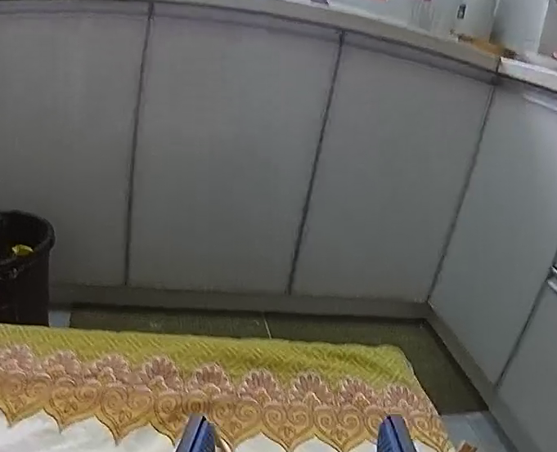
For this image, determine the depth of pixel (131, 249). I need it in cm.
113.6 centimetres.

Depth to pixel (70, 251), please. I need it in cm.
110.5 centimetres.

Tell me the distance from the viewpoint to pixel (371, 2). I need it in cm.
153.3 centimetres.

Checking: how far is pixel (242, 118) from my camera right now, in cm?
106.4 centimetres.

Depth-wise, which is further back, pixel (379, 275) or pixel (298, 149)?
Pixel (379, 275).

